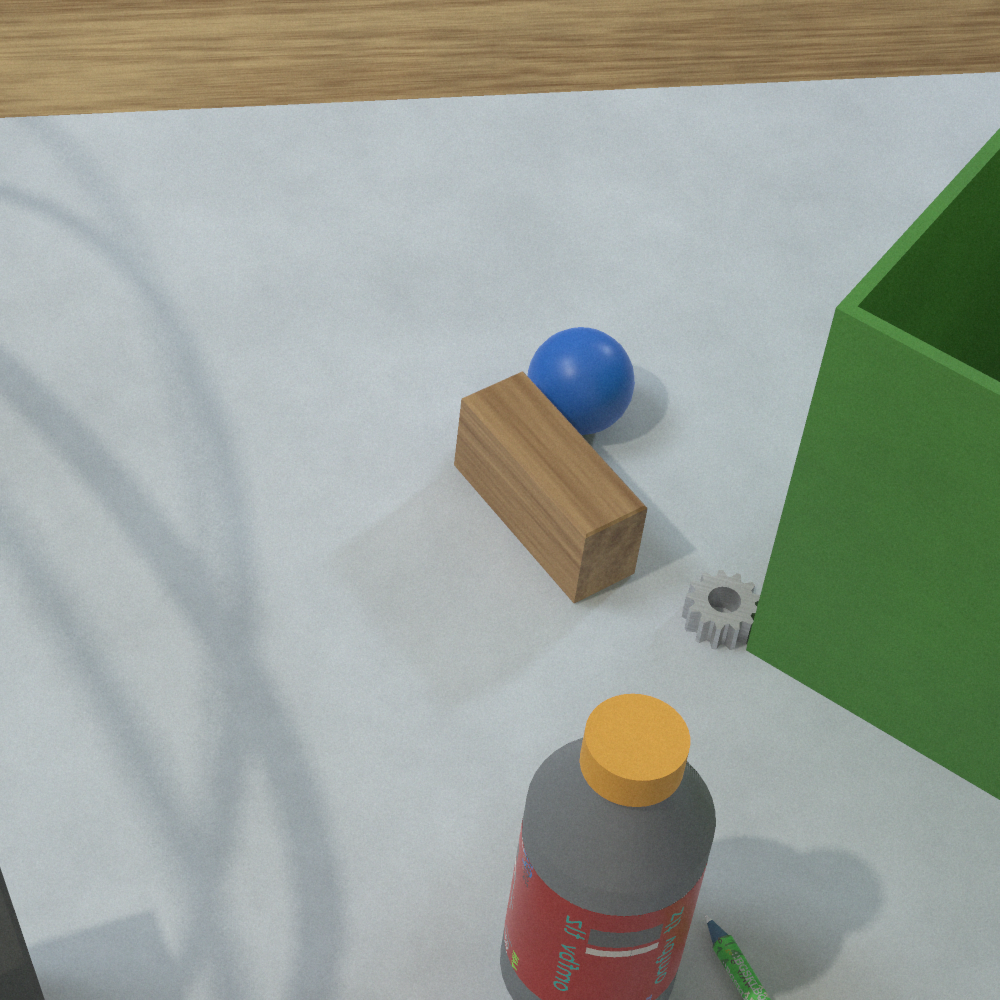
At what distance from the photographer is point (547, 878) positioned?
0.757m

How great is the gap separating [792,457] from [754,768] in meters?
0.145

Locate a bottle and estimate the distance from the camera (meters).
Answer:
(609, 860), 0.743 meters

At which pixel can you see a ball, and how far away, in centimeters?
(584, 377), 94.7 centimeters

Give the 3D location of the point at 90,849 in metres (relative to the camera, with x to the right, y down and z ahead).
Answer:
(-0.131, 0.112, 0.839)

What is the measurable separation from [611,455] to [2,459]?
0.223 meters

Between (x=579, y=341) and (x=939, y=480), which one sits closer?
(x=939, y=480)

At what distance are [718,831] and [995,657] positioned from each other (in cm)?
10.8

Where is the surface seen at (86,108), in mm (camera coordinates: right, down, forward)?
(-318, -301, 2011)

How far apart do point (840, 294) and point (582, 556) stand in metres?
0.200

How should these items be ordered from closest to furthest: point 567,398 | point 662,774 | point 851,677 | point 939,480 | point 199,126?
1. point 662,774
2. point 939,480
3. point 851,677
4. point 567,398
5. point 199,126

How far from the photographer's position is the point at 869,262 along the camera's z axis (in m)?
1.052

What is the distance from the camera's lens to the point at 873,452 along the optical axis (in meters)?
0.817

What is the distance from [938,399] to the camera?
786 millimetres

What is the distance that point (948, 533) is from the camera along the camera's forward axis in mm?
819

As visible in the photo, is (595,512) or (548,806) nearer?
(548,806)

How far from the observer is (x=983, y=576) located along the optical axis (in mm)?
822

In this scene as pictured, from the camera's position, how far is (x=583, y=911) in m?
0.757

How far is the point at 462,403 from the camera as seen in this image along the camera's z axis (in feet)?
3.062
